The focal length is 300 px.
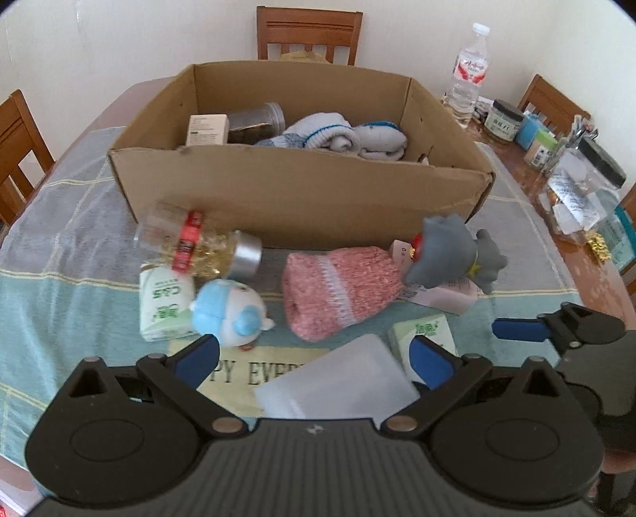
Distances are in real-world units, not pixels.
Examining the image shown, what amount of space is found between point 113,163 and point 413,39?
47.48 inches

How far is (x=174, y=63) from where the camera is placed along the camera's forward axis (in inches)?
34.29

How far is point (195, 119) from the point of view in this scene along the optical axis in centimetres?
26.4

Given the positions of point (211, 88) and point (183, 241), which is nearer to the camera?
point (183, 241)

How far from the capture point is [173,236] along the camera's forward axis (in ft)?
0.59

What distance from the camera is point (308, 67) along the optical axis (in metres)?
0.30

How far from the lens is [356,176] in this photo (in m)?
0.18

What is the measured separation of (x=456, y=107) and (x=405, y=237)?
1.295ft

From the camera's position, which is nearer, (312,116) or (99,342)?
(99,342)

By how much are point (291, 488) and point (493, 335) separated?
0.25m

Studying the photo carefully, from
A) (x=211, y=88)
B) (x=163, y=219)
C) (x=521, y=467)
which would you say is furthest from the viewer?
(x=211, y=88)

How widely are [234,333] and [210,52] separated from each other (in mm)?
1163

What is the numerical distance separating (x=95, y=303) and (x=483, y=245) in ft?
1.04

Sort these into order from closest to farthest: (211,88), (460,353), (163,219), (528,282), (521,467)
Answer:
(521,467)
(163,219)
(460,353)
(528,282)
(211,88)

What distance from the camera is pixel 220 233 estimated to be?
20.2 cm

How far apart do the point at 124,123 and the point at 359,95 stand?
1.272ft

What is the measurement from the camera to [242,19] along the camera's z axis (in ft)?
2.55

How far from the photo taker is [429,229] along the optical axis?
0.19 meters

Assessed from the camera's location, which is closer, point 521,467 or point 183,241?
point 521,467

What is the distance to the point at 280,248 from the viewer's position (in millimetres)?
256

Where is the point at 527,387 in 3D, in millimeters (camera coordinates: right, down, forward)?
(67, 38, 70)

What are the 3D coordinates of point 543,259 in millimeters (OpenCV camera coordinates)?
(287, -9, 289)

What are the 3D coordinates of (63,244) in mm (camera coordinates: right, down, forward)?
(-266, -24, 230)
